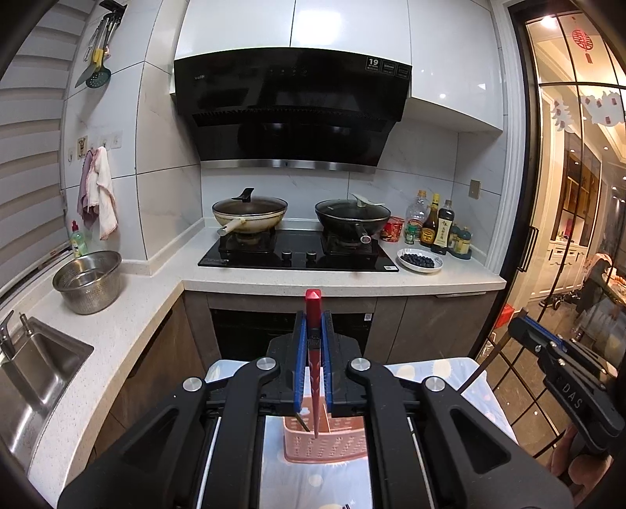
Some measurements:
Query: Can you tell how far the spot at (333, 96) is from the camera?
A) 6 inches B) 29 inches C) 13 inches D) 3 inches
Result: B
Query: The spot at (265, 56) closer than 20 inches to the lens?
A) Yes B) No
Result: B
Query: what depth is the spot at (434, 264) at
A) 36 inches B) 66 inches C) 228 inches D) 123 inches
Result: A
